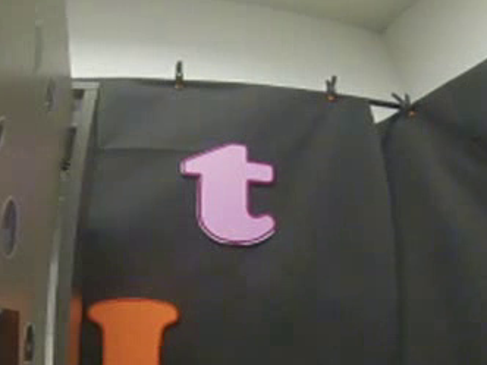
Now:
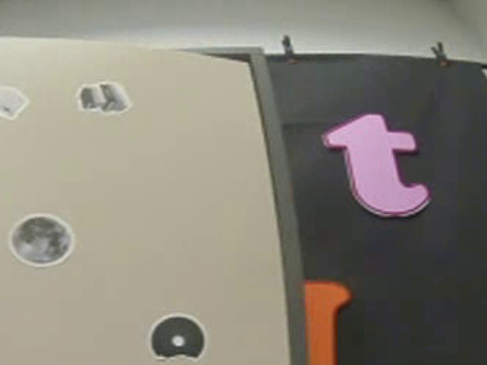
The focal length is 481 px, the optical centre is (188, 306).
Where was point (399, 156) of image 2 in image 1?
[253, 186]
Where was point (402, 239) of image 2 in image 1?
[239, 266]
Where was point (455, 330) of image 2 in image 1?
[281, 357]
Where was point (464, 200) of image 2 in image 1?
[310, 233]
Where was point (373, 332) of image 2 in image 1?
[196, 351]
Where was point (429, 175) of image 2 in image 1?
[279, 206]
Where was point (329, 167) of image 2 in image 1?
[180, 194]
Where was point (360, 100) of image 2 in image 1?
[230, 129]
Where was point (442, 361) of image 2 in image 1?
out of view
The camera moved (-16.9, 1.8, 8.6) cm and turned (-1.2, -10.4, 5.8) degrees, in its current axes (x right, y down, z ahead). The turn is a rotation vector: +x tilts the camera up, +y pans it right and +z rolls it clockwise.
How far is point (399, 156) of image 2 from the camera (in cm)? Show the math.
Same point in image 1: (253, 186)
Lens distortion: too large to triangulate
Depth by eye ≈ 99.4 cm
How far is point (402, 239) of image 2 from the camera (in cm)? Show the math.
Same point in image 1: (239, 266)
Lens distortion: too large to triangulate
Depth by eye ≈ 97.0 cm
